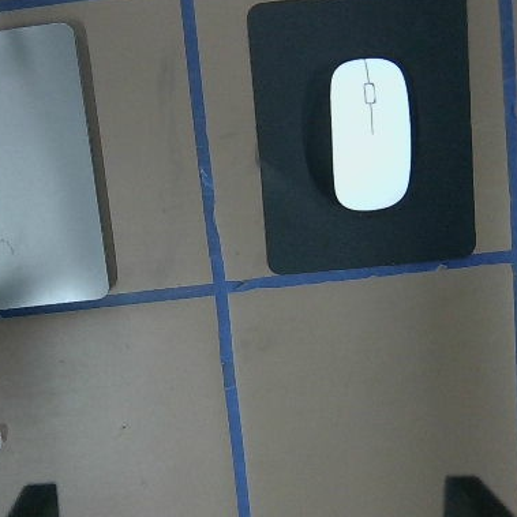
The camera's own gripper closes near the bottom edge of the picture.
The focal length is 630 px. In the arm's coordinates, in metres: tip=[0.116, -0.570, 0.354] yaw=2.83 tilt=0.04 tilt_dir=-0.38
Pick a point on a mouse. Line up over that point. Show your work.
Mouse: at (371, 139)
Going straight down, the gripper lands at: (236, 297)
Error right in the image: about 0.101 m
Error up in the image: about 0.123 m
Image right, in the arm's axes = (cos(yaw), sin(yaw)) = (cos(2.83), sin(2.83)) = (-0.952, 0.307)
Image up, in the arm's axes = (-sin(yaw), cos(yaw)) = (-0.307, -0.952)
Move = error right * image right + error up * image up = 0.101 * (-0.952, 0.307) + 0.123 * (-0.307, -0.952) = (-0.134, -0.086) m
Target = tip + move = (0.116, -0.570) + (-0.134, -0.086) = (-0.018, -0.656) m
Distance to move = sqrt((-0.134)^2 + (-0.086)^2) = 0.159 m
Lined up before the move (within 0.02 m)? 0.159 >= 0.02, so no
